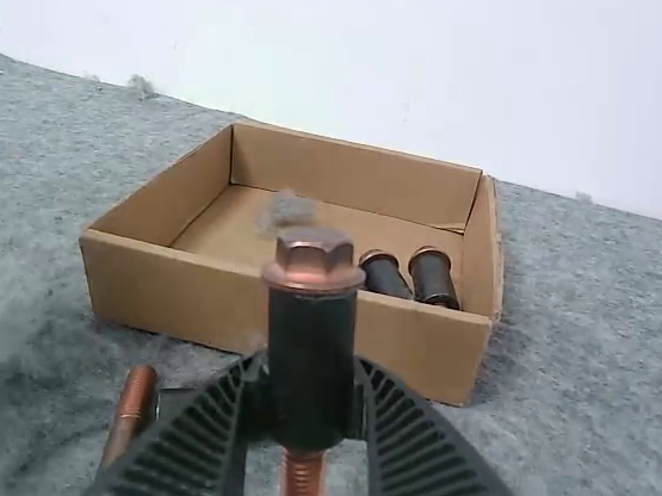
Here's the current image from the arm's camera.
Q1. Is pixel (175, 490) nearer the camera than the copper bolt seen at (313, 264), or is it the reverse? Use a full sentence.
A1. Pixel (175, 490) and the copper bolt seen at (313, 264) differ in depth, and the closer of them is pixel (175, 490).

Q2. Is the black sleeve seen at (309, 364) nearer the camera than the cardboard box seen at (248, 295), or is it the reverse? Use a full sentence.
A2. The black sleeve seen at (309, 364) and the cardboard box seen at (248, 295) differ in depth, and the closer of them is the black sleeve.

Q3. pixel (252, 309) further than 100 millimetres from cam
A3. yes

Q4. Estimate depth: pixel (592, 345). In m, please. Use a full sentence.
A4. From the viewpoint of this photo, pixel (592, 345) is 0.245 metres away.

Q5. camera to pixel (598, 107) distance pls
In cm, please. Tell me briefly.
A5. The camera is separated from pixel (598, 107) by 37.3 centimetres.

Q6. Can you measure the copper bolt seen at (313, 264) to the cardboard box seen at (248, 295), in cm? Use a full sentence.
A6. From the copper bolt seen at (313, 264) to the cardboard box seen at (248, 295) it is 10.3 centimetres.

